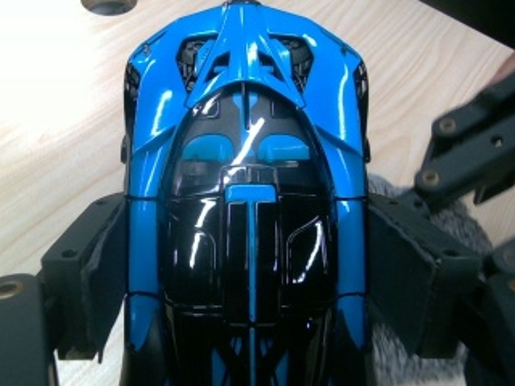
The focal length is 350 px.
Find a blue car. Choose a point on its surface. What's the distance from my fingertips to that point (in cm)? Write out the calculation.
Where the fingertips would meet: at (241, 213), depth ≈ 11.2 cm
Blue car: at (245, 143), depth ≈ 8.3 cm
Ahead = object depth − fingertip depth = 8.3 − 11.2 = -2.9 cm
Right of the fingertips ≈ -0.2 cm
Down from the fingertips ≈ -1.8 cm
Straight-line distance = √(ahead² + right² + down²) = √((-2.9)² + (-0.2)² + (-1.8)²) = 3.4 cm
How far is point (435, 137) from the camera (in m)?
0.128
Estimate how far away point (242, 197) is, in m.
0.078
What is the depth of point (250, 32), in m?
0.090
